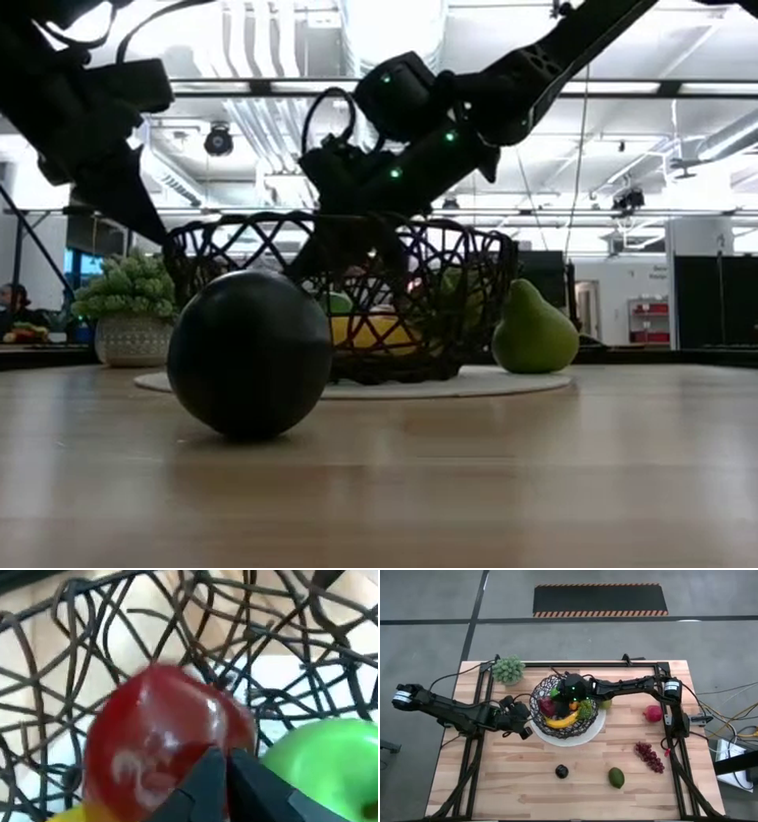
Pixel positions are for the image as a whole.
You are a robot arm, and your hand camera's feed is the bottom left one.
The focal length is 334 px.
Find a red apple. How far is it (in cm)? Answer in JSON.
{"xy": [155, 757], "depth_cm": 12.3}
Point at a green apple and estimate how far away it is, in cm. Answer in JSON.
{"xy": [353, 772], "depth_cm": 11.6}
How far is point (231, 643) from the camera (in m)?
0.254
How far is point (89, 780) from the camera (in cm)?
13.5
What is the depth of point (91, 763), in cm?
13.3
